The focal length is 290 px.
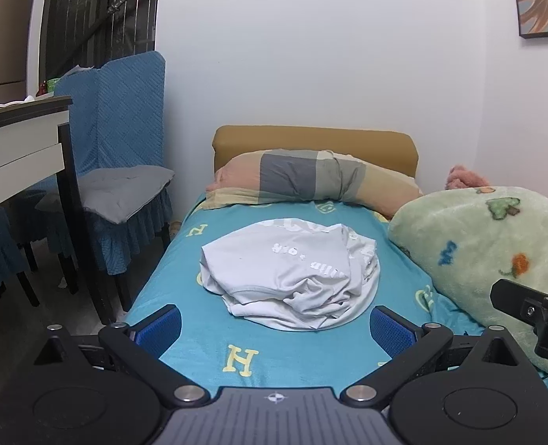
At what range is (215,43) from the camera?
1.10 meters

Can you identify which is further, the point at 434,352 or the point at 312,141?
the point at 312,141

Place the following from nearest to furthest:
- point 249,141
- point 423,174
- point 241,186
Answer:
point 241,186, point 249,141, point 423,174

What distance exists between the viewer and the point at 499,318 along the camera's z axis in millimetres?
372

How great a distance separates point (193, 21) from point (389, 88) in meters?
0.93

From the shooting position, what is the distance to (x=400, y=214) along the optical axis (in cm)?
61.4

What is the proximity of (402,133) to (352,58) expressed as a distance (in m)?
0.40

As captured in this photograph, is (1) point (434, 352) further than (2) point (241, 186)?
No

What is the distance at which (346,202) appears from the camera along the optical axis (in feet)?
2.88

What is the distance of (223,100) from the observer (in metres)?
1.21

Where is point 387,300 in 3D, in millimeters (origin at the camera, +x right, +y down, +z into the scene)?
(202, 137, 479)

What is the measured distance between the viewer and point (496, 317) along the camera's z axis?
0.38m

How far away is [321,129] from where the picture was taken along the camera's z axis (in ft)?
3.85

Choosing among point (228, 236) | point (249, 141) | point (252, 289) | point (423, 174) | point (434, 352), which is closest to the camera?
point (434, 352)

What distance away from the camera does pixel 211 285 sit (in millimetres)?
492

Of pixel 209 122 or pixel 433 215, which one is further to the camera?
pixel 209 122

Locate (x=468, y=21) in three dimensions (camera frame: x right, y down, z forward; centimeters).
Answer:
(92.7, -98.8, 92.3)

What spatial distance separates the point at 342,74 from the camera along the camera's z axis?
44.39 inches

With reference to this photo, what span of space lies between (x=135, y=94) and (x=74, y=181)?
52.4 centimetres

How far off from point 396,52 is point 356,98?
0.980 feet

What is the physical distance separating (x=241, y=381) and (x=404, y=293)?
0.34 metres

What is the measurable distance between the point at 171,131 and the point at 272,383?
1.23 metres

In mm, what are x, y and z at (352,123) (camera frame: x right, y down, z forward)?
(341, -438, 1205)
